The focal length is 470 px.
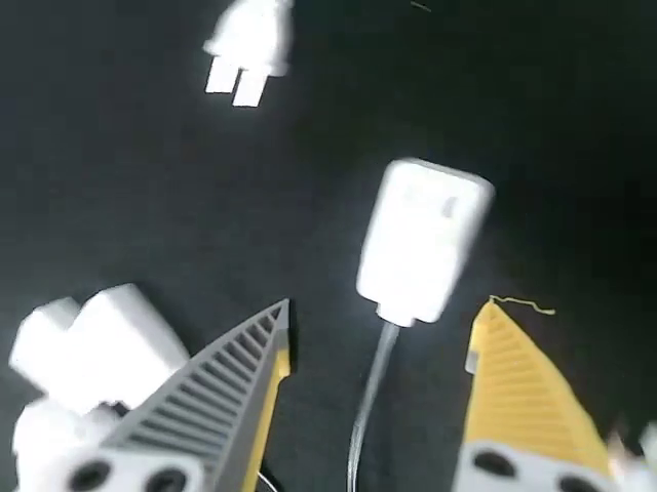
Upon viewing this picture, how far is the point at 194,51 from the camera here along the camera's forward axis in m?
0.191

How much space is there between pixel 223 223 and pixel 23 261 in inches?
4.91

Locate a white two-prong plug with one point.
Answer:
(247, 46)

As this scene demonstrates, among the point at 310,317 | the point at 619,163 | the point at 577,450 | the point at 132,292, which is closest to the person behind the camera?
the point at 577,450

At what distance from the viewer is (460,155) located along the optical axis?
15.9 centimetres

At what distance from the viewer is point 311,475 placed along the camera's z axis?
0.205 meters

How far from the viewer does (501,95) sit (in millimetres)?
152

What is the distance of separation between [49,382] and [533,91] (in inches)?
9.65

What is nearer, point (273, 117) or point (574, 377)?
point (574, 377)

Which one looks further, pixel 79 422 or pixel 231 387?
pixel 79 422

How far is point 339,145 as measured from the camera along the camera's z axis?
17.4cm

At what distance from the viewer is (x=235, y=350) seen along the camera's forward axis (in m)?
0.108

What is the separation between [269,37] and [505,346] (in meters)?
0.137

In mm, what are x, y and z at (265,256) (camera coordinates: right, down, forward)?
(-22, 7, 193)

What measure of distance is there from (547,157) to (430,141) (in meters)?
0.037

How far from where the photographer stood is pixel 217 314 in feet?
0.678

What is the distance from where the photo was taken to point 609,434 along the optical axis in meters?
0.158

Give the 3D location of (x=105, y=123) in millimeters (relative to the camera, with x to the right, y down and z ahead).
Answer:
(-96, -53, 212)
